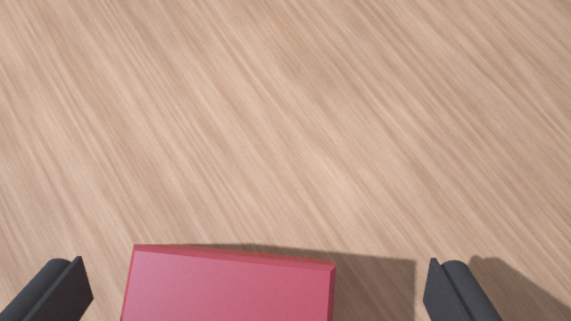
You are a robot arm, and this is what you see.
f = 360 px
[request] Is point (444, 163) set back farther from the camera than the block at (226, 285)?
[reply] yes
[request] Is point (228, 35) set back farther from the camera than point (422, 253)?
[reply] yes
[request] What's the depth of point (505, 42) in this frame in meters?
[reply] around 0.134 m
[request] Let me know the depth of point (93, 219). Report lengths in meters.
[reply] around 0.133 m
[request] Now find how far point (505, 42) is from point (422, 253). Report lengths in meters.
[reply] around 0.083 m
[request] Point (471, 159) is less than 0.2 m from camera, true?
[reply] yes
